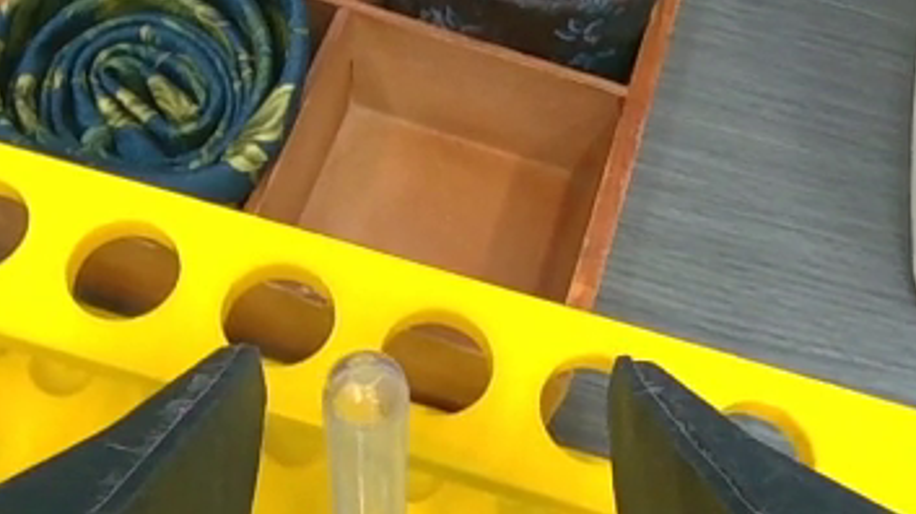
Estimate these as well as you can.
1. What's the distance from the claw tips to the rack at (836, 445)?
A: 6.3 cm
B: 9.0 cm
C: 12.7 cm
B
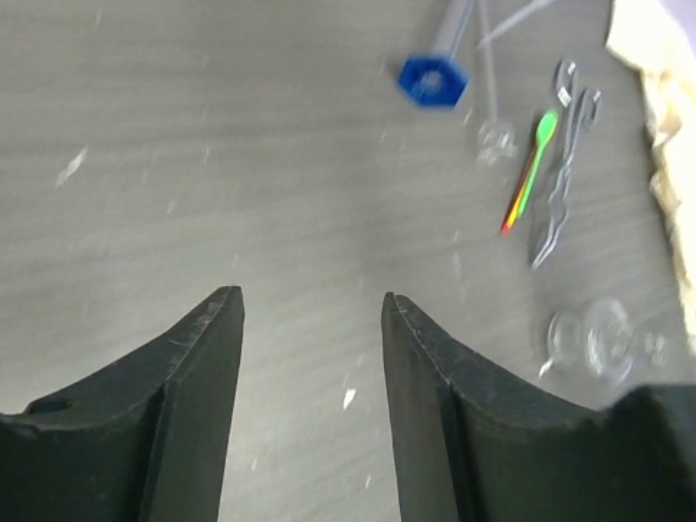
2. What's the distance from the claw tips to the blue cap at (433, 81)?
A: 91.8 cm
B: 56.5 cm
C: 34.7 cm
C
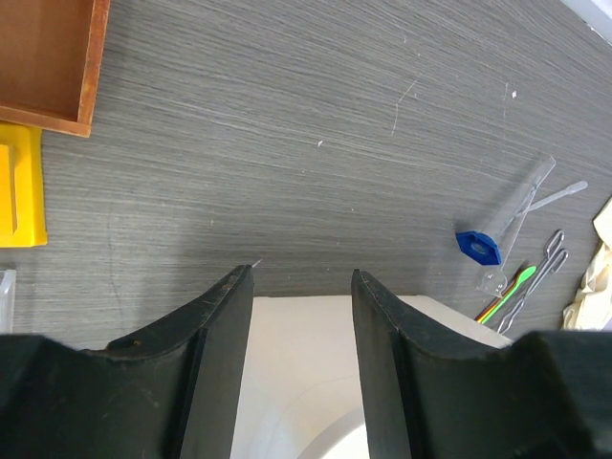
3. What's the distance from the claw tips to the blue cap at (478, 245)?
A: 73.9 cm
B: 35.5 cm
B
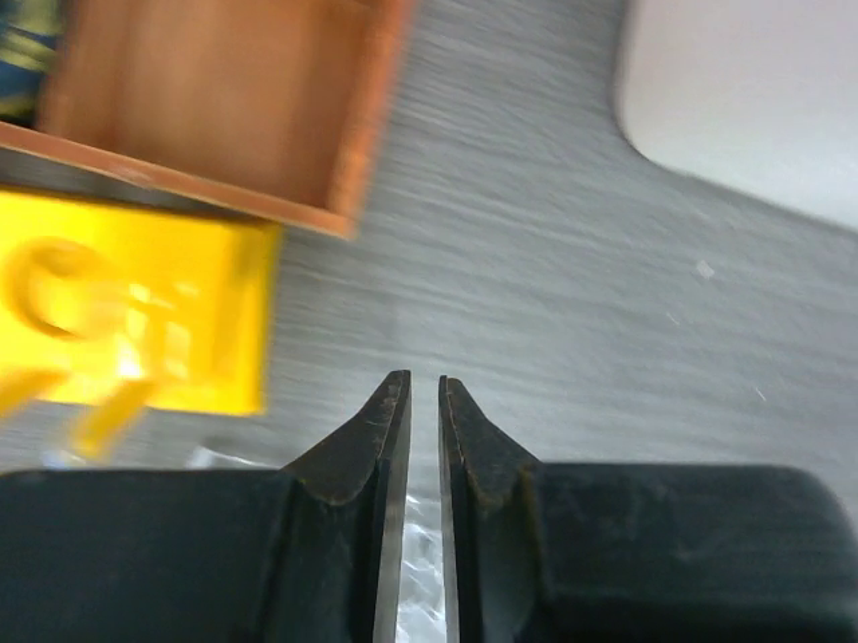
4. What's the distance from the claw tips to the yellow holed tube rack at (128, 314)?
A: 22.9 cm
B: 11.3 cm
B
